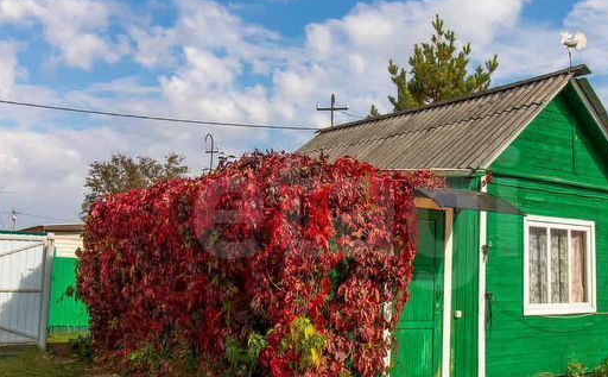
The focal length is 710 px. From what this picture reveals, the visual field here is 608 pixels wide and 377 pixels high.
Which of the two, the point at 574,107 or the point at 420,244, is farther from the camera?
the point at 574,107

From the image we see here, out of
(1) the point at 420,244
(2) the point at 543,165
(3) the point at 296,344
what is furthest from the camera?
(2) the point at 543,165

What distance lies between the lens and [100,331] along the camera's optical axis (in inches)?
443

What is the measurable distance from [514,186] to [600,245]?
2.22 metres

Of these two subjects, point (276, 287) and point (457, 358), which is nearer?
point (276, 287)

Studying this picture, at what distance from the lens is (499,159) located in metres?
8.80

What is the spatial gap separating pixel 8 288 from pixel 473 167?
27.4 feet

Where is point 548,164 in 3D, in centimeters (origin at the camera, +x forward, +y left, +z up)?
(951, -336, 33)

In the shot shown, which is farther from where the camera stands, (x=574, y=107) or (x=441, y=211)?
(x=574, y=107)

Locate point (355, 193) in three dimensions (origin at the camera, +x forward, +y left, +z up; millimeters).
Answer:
(6432, -484, -41)

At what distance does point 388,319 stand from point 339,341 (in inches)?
24.3

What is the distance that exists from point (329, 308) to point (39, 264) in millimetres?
8135

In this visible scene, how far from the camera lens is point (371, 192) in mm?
6533

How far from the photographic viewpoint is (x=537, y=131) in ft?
30.9

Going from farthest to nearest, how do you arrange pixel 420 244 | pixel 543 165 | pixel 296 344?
pixel 543 165 → pixel 420 244 → pixel 296 344

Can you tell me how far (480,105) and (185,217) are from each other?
495 cm

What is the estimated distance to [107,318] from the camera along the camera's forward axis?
1107 centimetres

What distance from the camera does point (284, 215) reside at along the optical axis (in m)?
6.24

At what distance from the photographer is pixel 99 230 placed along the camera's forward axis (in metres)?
11.5

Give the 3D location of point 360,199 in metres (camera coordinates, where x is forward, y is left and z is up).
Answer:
(6.46, -0.53, -0.09)

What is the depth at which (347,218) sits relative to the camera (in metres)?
6.38

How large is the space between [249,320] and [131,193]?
449 centimetres

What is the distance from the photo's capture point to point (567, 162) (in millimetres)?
9825
